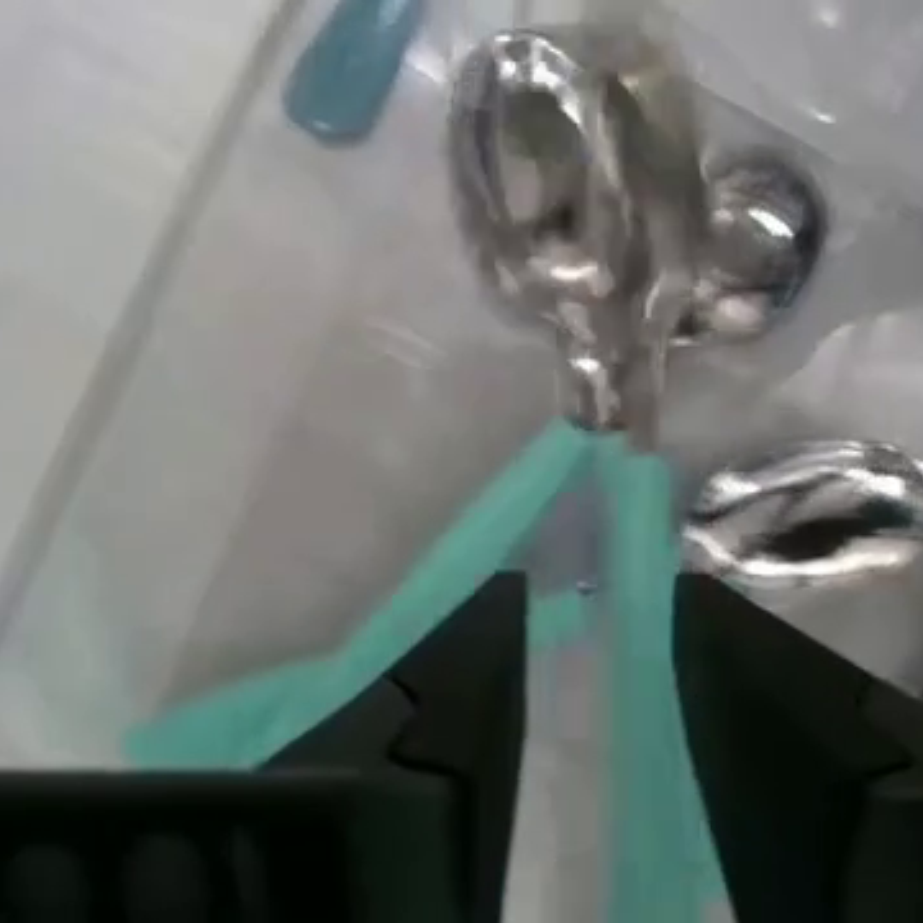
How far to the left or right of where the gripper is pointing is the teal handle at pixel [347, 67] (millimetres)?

51 mm to the left

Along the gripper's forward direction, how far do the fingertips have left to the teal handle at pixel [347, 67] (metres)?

0.121 m

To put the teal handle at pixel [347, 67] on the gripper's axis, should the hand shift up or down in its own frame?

up

